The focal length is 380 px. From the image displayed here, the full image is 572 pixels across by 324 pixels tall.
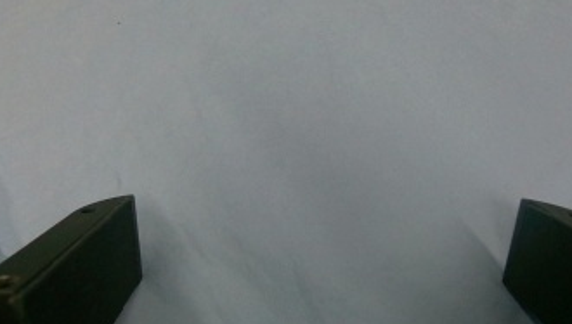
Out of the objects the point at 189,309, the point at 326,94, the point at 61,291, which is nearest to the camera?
the point at 61,291

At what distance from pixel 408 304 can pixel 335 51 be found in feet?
0.335

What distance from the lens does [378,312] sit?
0.122m

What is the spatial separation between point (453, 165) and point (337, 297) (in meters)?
0.065

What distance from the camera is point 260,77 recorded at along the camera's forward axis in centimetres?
15.7

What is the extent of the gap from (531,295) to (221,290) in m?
0.079

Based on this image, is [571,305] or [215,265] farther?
[215,265]

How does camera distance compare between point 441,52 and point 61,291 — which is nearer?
point 61,291

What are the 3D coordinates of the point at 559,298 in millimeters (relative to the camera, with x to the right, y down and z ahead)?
(59, 30, 80)

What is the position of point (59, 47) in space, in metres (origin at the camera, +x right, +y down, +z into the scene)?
(-0.095, -0.048, 0.158)

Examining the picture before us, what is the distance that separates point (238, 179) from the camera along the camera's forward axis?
0.456 feet

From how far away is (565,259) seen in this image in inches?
3.06

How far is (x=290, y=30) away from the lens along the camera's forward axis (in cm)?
16.3

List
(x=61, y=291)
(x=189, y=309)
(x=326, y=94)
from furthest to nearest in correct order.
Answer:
(x=326, y=94) > (x=189, y=309) > (x=61, y=291)

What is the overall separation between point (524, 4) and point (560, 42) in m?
0.022

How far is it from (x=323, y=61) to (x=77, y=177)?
0.105 metres

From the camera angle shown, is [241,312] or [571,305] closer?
[571,305]

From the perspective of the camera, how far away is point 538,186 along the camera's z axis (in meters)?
0.134

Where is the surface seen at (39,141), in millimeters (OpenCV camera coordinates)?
(-97, -8, 147)

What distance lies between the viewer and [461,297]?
10.2 centimetres

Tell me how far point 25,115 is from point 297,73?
0.112 m

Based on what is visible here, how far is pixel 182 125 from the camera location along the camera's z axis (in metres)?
0.150

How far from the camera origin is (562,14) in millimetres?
155
